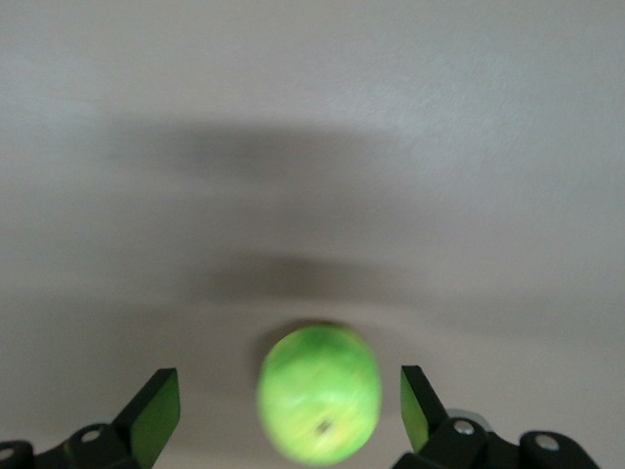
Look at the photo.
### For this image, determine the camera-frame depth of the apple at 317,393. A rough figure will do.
approx. 22 cm

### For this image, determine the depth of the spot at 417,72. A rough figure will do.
approx. 23 cm

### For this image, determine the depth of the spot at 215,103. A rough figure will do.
approx. 24 cm

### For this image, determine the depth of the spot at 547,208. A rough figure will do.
approx. 24 cm

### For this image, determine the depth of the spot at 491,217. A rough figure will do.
approx. 24 cm

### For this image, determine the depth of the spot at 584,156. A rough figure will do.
approx. 23 cm

